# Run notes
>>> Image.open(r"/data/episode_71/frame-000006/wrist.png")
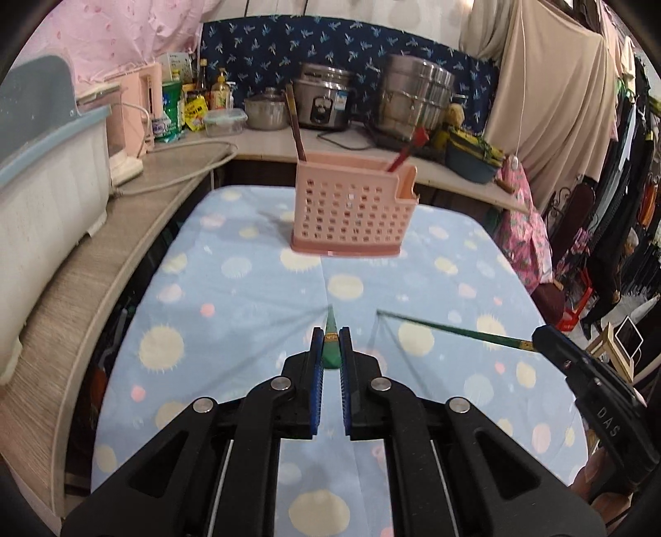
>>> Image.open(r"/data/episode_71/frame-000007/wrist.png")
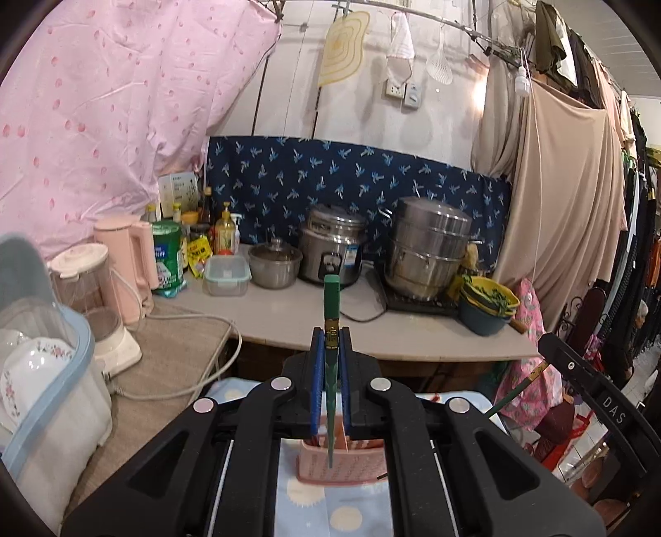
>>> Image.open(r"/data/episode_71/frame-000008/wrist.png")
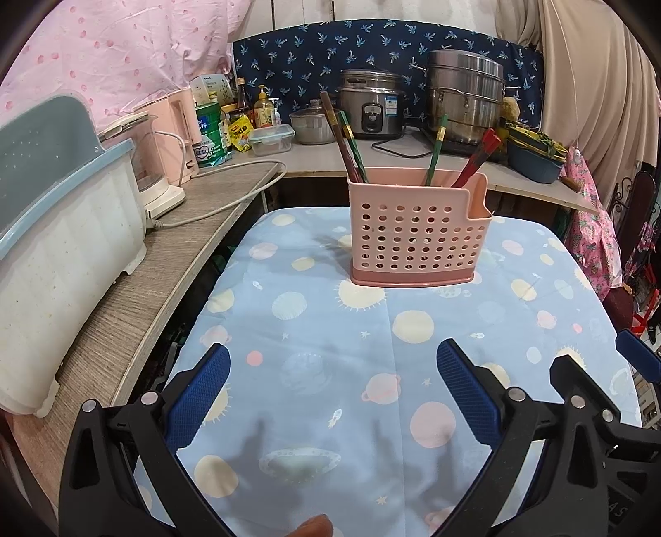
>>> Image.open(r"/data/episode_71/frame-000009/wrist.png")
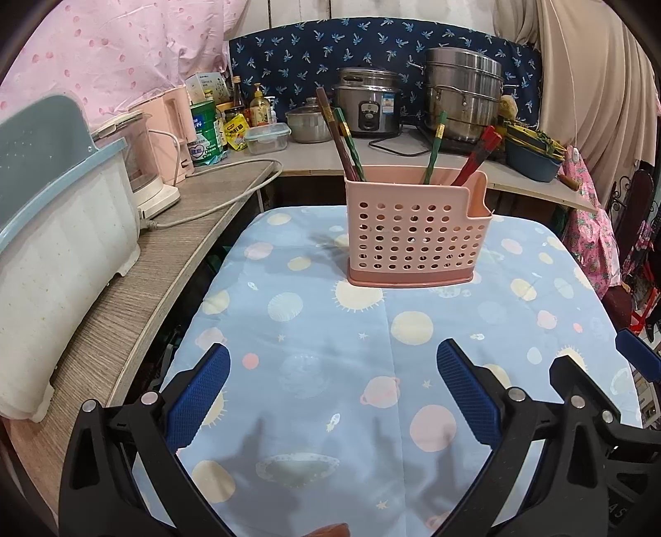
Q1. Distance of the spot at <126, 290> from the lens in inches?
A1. Along the camera's viewing axis, the spot at <126, 290> is 10.2 inches out.

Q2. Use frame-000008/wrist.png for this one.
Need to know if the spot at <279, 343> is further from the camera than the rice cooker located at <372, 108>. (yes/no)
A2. No

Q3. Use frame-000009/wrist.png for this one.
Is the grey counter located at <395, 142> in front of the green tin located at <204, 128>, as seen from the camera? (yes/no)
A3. No

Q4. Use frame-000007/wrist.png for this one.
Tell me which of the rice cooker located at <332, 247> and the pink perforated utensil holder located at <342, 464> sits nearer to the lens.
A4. Comparing the rice cooker located at <332, 247> with the pink perforated utensil holder located at <342, 464>, the nearer to the camera is the pink perforated utensil holder.

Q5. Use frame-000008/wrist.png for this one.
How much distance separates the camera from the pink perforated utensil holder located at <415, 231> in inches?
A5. By my estimate, the pink perforated utensil holder located at <415, 231> is 11.2 inches from the camera.

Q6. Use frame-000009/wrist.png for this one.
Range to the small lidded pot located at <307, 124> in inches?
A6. The distance from the camera to the small lidded pot located at <307, 124> is 28.6 inches.

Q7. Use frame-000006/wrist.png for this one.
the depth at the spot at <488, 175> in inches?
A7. The spot at <488, 175> appears at a camera distance of 29.9 inches.

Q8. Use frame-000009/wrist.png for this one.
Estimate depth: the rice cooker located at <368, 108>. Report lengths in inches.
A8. The estimated depth of the rice cooker located at <368, 108> from the camera is 28.1 inches.

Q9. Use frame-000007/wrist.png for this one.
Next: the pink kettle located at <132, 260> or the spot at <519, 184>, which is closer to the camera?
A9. Of the pink kettle located at <132, 260> and the spot at <519, 184>, the camera is closer to the pink kettle located at <132, 260>.

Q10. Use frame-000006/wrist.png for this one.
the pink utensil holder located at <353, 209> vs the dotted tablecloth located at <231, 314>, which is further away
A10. As for the pink utensil holder located at <353, 209> and the dotted tablecloth located at <231, 314>, the farther away is the pink utensil holder.

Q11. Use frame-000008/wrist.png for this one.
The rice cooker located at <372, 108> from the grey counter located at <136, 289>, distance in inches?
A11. The estimated distance from the grey counter located at <136, 289> to the rice cooker located at <372, 108> is 32.3 inches.

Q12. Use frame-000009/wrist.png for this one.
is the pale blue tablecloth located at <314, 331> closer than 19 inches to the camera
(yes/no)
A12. Yes

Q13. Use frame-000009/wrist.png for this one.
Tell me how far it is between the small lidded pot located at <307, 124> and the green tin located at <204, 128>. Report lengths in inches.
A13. Taking depth into account, the small lidded pot located at <307, 124> and the green tin located at <204, 128> are 12.9 inches apart.

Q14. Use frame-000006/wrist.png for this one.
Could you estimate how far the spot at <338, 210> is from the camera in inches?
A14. By my estimate, the spot at <338, 210> is 13.8 inches from the camera.

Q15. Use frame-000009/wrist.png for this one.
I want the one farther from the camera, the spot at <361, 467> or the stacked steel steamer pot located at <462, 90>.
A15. Of the spot at <361, 467> and the stacked steel steamer pot located at <462, 90>, the one sitting further away is the stacked steel steamer pot located at <462, 90>.

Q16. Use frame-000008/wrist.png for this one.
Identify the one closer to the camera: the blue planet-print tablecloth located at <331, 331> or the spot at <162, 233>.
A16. Between the blue planet-print tablecloth located at <331, 331> and the spot at <162, 233>, the one that comes first in depth is the blue planet-print tablecloth located at <331, 331>.

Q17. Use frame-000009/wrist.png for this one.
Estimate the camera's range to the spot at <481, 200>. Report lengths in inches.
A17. The distance between the lens and the spot at <481, 200> is 11.5 inches.

